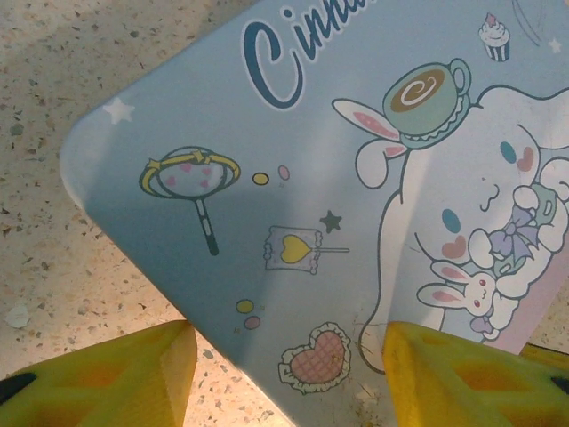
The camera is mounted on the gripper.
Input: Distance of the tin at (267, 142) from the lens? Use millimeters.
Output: 86 mm.
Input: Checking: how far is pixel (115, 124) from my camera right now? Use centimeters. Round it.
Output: 8 cm.
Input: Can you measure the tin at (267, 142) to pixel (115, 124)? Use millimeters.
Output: 35 mm.
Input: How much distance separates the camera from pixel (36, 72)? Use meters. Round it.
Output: 0.14 m.
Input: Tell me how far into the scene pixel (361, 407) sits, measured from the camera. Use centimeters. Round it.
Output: 9 cm.
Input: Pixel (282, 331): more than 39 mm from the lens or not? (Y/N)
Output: Y.
